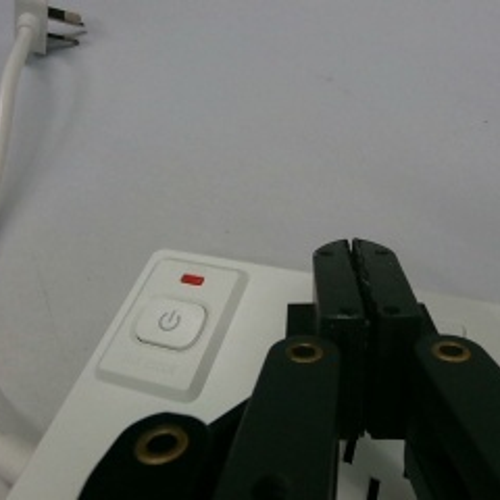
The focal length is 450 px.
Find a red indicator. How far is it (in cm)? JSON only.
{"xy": [194, 280], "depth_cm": 12.4}
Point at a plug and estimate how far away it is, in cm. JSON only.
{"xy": [57, 40], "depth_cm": 27.9}
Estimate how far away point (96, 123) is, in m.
0.224
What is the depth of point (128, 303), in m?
0.125
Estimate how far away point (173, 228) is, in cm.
17.4
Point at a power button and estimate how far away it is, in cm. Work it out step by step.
Location: (169, 323)
Opposite edges: (165, 347), (174, 300)
Size in pixels = √((174 - 165)² + (347 - 300)²) = 48 px
Physical size ≈ 1.3 cm
Distance = focal length × physical size / size in pixels = 450 × 1.3 / 48 = 12.2 cm
